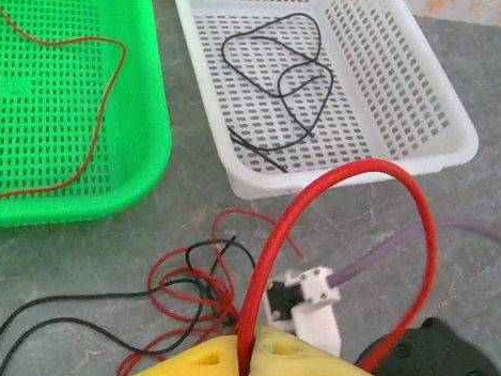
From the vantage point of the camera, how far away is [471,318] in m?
0.439

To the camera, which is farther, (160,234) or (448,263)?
(448,263)

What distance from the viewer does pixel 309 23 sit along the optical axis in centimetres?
58.2

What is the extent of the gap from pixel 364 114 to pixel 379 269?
0.194 m

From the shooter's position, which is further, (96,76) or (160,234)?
(96,76)

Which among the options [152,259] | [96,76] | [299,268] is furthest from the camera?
[96,76]

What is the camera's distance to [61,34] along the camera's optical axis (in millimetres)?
469

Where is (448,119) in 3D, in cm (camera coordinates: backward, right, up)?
(-43.0, 20.3, 7.0)

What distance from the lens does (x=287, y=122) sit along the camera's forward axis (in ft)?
1.609

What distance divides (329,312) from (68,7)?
45.0cm

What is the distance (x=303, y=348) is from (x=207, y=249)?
0.325 metres

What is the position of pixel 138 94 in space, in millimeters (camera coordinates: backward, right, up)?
(-374, -100, 83)

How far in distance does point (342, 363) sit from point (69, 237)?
1.139 ft

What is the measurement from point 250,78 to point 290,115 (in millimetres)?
68

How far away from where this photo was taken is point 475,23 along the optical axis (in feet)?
2.318

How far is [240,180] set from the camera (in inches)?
12.81

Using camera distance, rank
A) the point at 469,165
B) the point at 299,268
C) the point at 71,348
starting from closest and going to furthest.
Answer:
the point at 71,348 < the point at 299,268 < the point at 469,165

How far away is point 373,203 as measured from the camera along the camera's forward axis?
1.564 ft

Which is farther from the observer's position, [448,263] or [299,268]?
[448,263]

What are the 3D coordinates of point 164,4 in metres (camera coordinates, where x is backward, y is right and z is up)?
(-0.540, -0.109, 0.235)

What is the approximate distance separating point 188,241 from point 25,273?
142 millimetres

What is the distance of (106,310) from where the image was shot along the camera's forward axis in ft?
1.154

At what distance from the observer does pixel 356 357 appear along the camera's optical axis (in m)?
0.388
